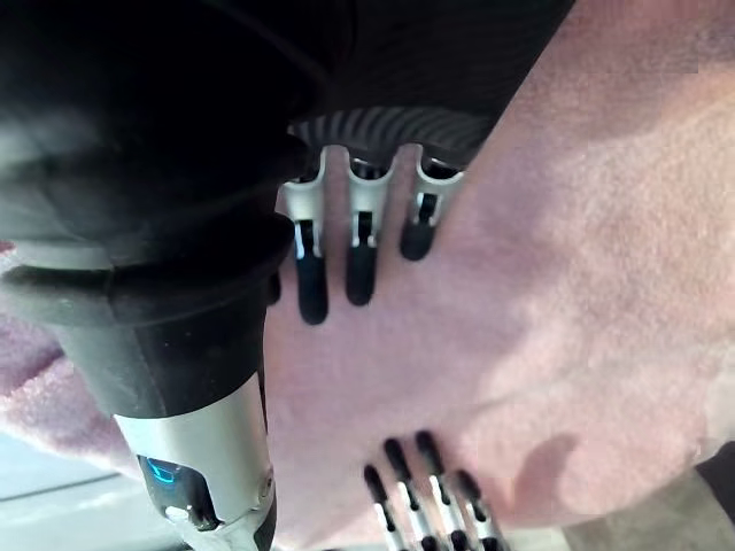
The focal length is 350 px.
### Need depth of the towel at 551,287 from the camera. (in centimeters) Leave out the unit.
18.5

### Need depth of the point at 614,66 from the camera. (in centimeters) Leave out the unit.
13.9

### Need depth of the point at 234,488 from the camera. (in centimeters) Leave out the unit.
11.2

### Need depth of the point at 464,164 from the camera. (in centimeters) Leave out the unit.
12.2

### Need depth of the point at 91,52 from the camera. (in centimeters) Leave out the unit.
4.5

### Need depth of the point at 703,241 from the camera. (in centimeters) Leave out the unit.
16.5

